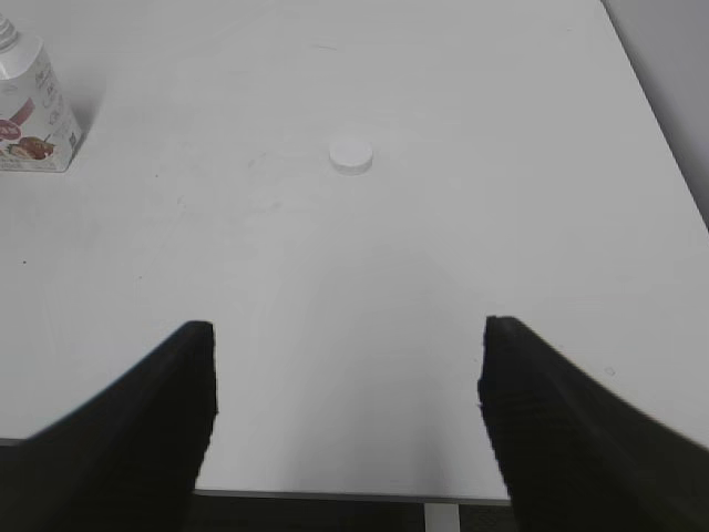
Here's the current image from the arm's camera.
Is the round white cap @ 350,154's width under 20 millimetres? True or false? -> False
